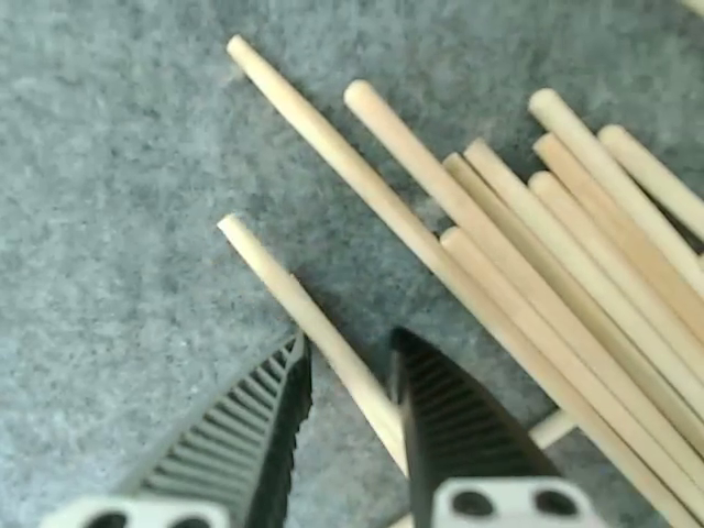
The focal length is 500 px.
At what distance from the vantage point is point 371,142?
105 mm

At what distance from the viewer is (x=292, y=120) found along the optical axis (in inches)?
3.99

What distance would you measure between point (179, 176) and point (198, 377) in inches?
1.98

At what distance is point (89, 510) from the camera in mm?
72

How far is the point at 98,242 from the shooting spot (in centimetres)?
11.2

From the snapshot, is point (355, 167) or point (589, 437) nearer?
point (355, 167)

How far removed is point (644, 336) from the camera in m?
0.114

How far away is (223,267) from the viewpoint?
11.5 cm

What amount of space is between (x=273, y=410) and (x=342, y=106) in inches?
2.49

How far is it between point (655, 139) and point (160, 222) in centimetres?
10.9

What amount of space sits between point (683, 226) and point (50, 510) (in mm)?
177

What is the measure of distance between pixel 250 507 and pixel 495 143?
8.4 cm

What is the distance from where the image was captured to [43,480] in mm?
134

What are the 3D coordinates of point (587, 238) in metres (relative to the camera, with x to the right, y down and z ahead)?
(0.051, -0.006, 0.107)

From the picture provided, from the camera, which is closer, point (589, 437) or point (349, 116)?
point (349, 116)

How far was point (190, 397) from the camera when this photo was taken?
126mm

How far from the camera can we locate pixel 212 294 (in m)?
0.117

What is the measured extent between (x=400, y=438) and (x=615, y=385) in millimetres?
53

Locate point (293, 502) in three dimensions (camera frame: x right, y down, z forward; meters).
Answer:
(-0.016, 0.065, 0.138)

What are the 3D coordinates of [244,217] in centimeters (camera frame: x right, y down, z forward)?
(-2.3, -1.1, 11.0)
